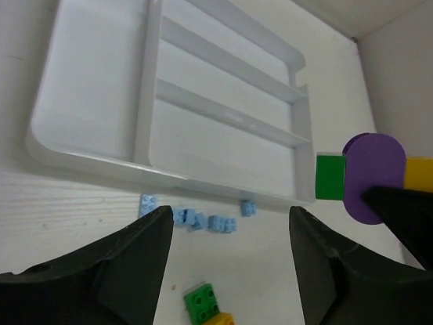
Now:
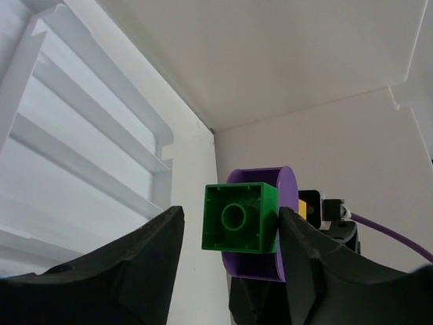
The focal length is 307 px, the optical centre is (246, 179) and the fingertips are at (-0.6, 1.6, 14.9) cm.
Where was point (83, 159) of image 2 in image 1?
[220, 105]
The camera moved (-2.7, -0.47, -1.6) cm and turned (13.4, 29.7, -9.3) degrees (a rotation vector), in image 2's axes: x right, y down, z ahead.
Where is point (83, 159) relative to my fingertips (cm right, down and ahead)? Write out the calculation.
In image 1: (220, 105)
Lens distortion: small
With the camera's turn undone = (220, 105) rotated by (-13.4, -29.7, 9.3) degrees = (49, 154)
Disparity in x = 49 - 83 = -34 px
Pixels from centre = 49 - 246 = -197 px
Depth = (focal length × move right - pixels from centre × move ahead) / disparity = (307 × (-2.7) - (-197) × (-1.6)) / (-34) = (-828.9 - 315.2) / (-34) = -1144.1 / (-34) = 33.6 cm
Right of the camera ≈ -18.1 cm
Down from the camera ≈ -2.2 cm
Offset = (right, down, depth) - fingertips = (-18.1, -2.2, 33.6) - (-0.6, 1.6, 14.9) = (-17.5, -3.8, 18.7) cm
Between the fingers? no
